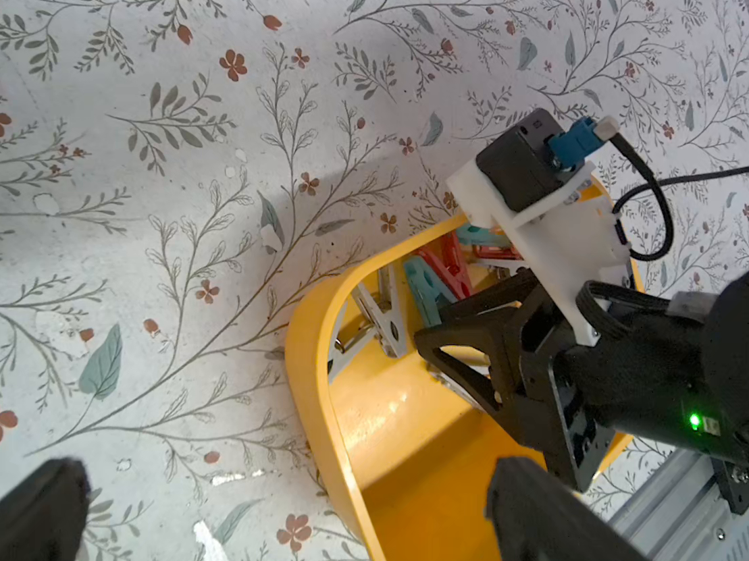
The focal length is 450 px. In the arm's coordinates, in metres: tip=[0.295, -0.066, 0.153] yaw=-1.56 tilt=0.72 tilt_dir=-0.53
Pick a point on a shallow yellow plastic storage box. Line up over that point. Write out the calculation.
Shallow yellow plastic storage box: pixel (406, 447)
Going straight down, the gripper lands at: (183, 367)
Offset right in the picture ≈ 0.137 m
Offset up in the picture ≈ -0.054 m
Picture right, in the arm's axes = (cos(yaw), sin(yaw)) = (cos(-1.56), sin(-1.56)) = (0.011, -1.000)
Picture up, in the arm's axes = (-sin(yaw), cos(yaw)) = (1.000, 0.011)
Move = offset right × picture right + offset up × picture up = 0.137 × (0.011, -1.000) + (-0.054) × (1.000, 0.011) = (-0.052, -0.138) m
Goal = tip + move = (0.295, -0.066) + (-0.052, -0.138) = (0.243, -0.204) m
Distance to move = √((-0.052)² + (-0.138)²) = 0.147 m
Lined up to begin with (within 0.02 m)? 0.147 ≥ 0.02, so no
